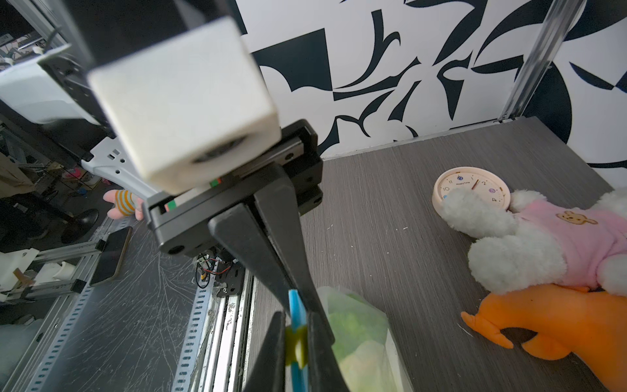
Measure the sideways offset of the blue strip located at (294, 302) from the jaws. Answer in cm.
left 0.4 cm
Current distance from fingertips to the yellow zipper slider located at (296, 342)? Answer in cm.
1.3 cm
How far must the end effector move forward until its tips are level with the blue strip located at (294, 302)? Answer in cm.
0.5 cm
